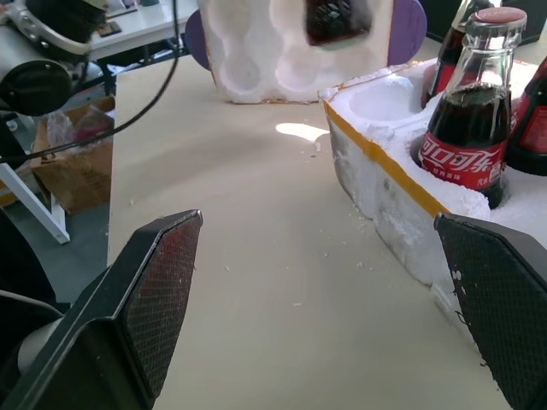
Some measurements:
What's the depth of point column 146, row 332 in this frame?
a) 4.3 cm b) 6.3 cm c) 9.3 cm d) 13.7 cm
b
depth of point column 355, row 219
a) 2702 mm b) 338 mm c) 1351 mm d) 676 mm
b
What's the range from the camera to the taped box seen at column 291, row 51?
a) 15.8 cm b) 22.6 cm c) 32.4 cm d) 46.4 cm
d
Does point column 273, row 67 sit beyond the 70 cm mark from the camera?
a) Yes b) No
b
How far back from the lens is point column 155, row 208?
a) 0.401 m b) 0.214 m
a
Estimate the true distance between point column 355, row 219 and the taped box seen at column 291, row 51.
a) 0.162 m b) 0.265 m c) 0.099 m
b
